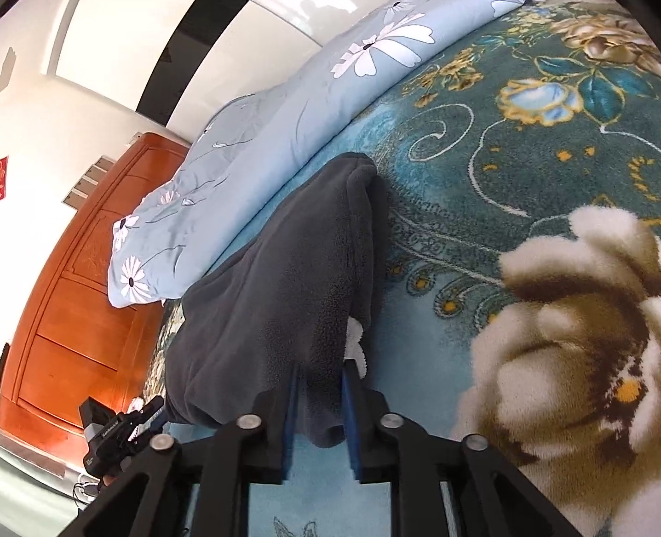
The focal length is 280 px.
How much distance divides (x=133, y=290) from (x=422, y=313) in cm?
92.5

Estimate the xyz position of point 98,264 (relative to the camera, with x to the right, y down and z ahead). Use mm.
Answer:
(-950, -44, 874)

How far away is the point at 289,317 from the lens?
0.16 metres

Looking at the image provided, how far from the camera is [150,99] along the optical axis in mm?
1395

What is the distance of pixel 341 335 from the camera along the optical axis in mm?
143

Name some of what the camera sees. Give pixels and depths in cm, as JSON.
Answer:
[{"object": "orange wooden headboard", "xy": [83, 301], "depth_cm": 77.4}, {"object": "white scrap", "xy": [353, 343], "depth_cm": 14.9}]

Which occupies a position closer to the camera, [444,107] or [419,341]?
[419,341]

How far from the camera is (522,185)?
0.14m

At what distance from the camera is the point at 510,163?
0.15 m

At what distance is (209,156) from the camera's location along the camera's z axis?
3.133 feet

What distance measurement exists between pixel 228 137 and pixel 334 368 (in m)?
1.14

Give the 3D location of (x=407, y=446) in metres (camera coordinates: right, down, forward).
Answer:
(0.022, 0.048, 0.064)

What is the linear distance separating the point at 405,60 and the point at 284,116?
0.32 m

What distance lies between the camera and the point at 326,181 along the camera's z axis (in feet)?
0.76

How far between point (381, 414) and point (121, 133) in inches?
83.61

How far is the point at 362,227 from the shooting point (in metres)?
0.18

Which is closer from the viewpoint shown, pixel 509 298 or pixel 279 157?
pixel 509 298
